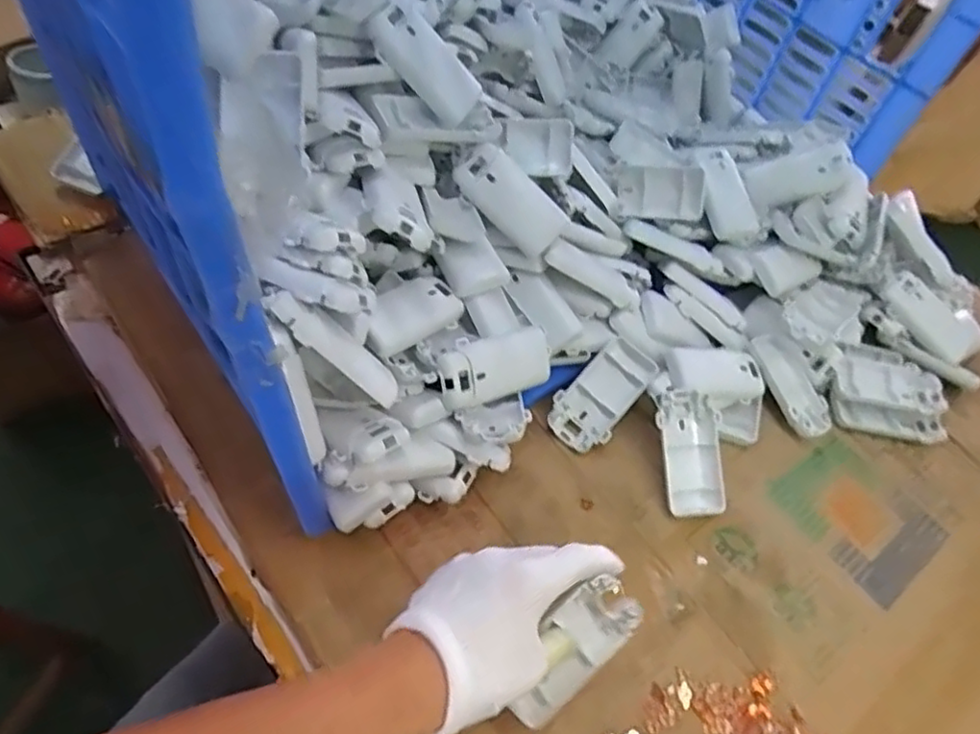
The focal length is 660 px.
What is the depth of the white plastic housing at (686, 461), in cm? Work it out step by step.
Opposite edges: (681, 390), (699, 517)
Real span ≈ 10.1 cm
Apparent span = √((699 - 681)² + (517 - 390)²) = 128 px
Distance = focal length · real span / apparent span = 660 · 10.1 / 128 = 52.1 cm
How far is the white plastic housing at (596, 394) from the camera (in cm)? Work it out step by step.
Opposite edges: (635, 347), (563, 442)
Real span ≈ 9.8 cm
Apparent span = √((635 - 563)² + (442 - 347)²) = 119 px
Distance = focal length · real span / apparent span = 660 · 9.8 / 119 = 54.4 cm
